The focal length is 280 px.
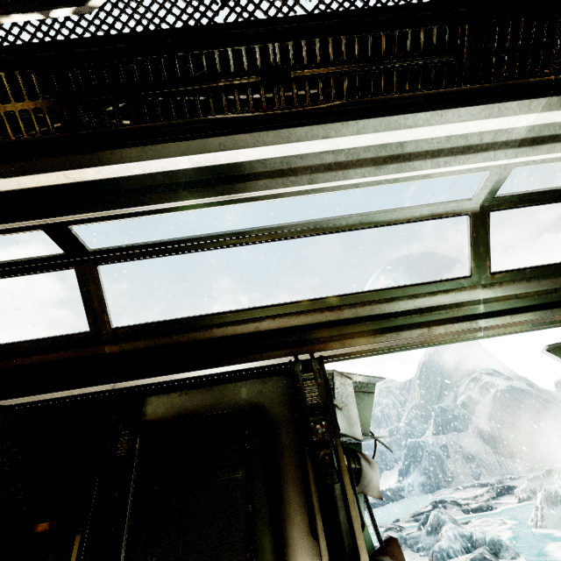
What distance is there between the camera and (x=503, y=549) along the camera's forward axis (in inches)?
375

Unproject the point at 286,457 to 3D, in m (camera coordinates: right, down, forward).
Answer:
(0.05, 1.43, 2.27)

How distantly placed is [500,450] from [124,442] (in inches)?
1909

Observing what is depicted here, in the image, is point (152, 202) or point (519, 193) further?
point (519, 193)

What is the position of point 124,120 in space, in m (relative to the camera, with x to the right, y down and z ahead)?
(-0.97, -0.99, 1.74)

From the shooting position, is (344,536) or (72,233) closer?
(344,536)

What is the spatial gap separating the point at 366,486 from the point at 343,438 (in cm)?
43

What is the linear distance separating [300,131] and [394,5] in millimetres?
854

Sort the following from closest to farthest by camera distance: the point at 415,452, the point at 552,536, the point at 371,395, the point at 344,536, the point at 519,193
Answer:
the point at 344,536 < the point at 519,193 < the point at 371,395 < the point at 552,536 < the point at 415,452

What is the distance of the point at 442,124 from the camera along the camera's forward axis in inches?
75.9

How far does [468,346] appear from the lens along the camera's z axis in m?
64.0

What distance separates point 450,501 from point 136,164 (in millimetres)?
26448

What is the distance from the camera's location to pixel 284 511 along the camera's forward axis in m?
2.07

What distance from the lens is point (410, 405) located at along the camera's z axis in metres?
62.4

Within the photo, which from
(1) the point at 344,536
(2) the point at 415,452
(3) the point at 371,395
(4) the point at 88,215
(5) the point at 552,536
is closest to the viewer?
(1) the point at 344,536

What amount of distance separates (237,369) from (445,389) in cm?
6825

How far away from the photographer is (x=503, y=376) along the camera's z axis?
48.3m

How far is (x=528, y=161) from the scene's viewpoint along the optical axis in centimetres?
228

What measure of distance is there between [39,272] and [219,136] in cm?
202

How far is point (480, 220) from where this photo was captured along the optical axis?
2.62 metres

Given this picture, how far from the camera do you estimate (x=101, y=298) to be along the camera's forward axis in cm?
251

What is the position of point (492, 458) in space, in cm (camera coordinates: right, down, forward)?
(2641, 2215, 3500)

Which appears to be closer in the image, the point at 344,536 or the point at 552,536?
the point at 344,536
